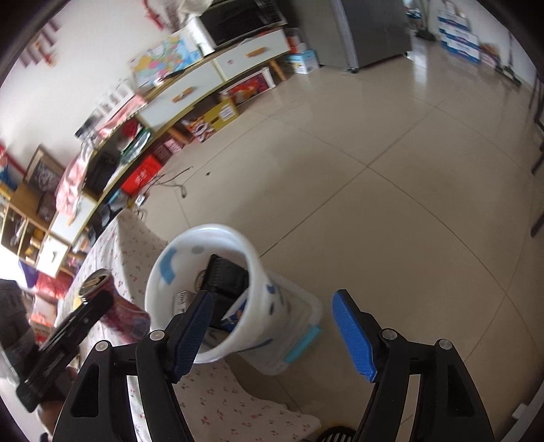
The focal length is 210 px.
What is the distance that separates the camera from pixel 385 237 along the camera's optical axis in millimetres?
484

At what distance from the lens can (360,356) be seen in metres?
0.070

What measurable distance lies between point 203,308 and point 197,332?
13 mm

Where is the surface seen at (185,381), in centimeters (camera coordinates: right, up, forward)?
(-11.9, -19.4, 21.9)

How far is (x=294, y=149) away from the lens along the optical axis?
2.410ft

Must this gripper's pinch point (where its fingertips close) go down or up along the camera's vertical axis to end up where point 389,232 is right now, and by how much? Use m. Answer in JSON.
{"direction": "up", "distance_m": 0.054}

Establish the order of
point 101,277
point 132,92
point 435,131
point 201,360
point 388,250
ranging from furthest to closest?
point 132,92
point 435,131
point 388,250
point 201,360
point 101,277

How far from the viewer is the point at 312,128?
2.495 ft

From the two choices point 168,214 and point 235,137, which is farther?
point 235,137

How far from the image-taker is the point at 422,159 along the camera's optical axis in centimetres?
52.9

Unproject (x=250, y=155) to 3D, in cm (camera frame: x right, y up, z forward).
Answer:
(-9.4, 34.1, 80.8)

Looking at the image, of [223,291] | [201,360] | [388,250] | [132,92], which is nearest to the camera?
[201,360]

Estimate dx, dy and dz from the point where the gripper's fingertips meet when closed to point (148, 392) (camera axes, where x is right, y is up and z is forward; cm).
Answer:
(-3.9, -0.9, -8.7)

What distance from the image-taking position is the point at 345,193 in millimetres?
578

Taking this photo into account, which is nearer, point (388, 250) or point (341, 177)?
point (388, 250)

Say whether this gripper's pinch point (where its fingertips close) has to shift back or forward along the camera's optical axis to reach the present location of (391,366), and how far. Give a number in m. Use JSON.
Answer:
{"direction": "back", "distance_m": 0.076}

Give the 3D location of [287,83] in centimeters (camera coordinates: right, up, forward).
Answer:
(8.9, 97.8, 105.1)

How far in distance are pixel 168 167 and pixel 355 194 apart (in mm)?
1001

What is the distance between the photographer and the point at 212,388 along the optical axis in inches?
10.11

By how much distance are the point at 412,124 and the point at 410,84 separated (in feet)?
1.475

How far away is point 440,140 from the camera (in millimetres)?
528

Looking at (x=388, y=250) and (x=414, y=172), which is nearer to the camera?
(x=388, y=250)

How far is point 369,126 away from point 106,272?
0.877m

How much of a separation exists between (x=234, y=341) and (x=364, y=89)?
3.823 feet

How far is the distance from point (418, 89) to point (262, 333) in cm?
125.5

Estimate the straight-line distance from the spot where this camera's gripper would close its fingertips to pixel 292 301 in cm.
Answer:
25.9

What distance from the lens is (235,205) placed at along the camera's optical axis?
70.7 centimetres
